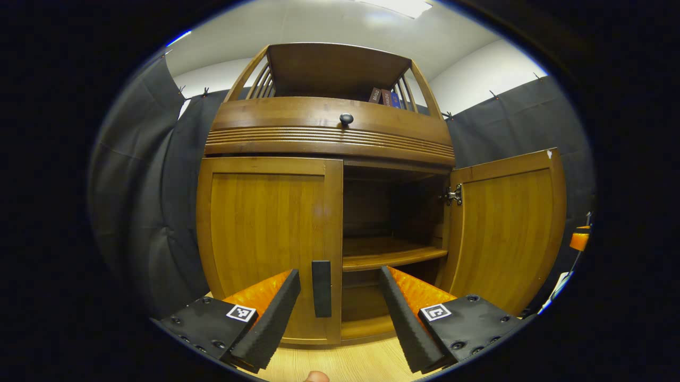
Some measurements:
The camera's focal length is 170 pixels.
**Question:** The surface at (404, 313) and the shelf at (393, 254): how much farther off is the second one?
**Answer:** 12.0 in

**Question:** The round knob at (346, 119) and the surface at (424, 254): how much farther off is the second one?
**Answer:** 2.2 in

**Question:** The dark upright handle at (321, 287) and the wooden shoe cabinet at (330, 132): how much farther off is the second one?
**Answer:** 1.5 in

**Question:** The surface at (212, 237) and the surface at (285, 105): how much farther off is the second one?
**Answer:** 1.8 in

